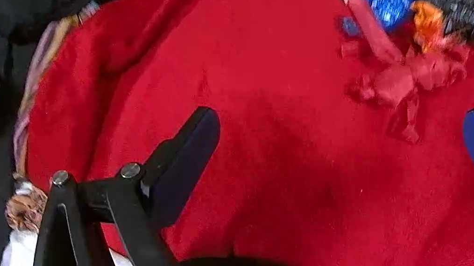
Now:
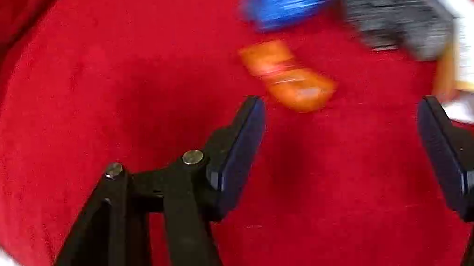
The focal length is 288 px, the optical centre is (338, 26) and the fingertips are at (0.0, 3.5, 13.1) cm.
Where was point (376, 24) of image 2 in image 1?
[452, 27]
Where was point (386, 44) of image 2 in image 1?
[463, 42]
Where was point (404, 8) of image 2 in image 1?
out of view
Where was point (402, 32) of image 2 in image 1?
out of view
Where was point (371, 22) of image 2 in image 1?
[448, 25]
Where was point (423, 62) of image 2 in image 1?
out of view
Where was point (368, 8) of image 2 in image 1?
[445, 14]
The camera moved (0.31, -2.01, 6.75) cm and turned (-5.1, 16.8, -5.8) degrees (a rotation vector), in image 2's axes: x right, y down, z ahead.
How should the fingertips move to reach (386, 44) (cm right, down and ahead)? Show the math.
In image 1: (463, 42)
Lens distortion: too large to triangulate
Depth ≈ 27.7 cm
Right of the camera = (x - centre x) · depth / focal length = (386 - 338) · 27.7 / 288 = 4.6 cm
Down from the camera = (y - centre y) · depth / focal length = (44 - 26) · 27.7 / 288 = 1.7 cm
From the fingertips = (right, down, depth) - fingertips = (4.6, 1.7, 27.7) - (0.0, 3.5, 13.1) = (4.6, -1.8, 14.6) cm
Between the fingers? no
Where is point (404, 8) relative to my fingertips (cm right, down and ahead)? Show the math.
In image 1: out of view, so can't triangulate
Depth ≈ 27.1 cm
Right of the camera = (x - centre x) · depth / focal length = (404 - 338) · 27.1 / 288 = 6.2 cm
Down from the camera = (y - centre y) · depth / focal length = (8 - 26) · 27.1 / 288 = -1.7 cm
From the fingertips = (right, down, depth) - fingertips = (6.2, -1.7, 27.1) - (0.0, 3.5, 13.1) = (6.2, -5.2, 14.0) cm
Between the fingers? no
